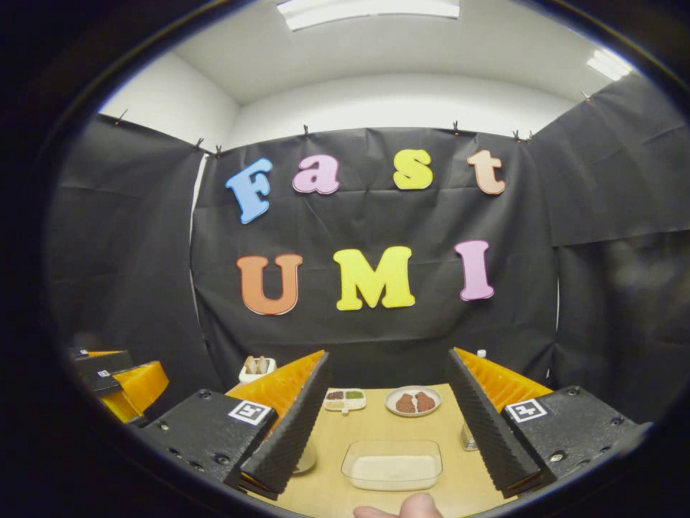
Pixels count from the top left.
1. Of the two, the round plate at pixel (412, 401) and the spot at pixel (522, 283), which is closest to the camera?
round plate at pixel (412, 401)
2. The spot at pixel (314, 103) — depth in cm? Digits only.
136.0
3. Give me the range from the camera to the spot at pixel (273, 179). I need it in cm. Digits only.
105.9
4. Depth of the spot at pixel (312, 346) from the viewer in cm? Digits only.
97.4
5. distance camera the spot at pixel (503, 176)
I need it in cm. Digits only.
92.9
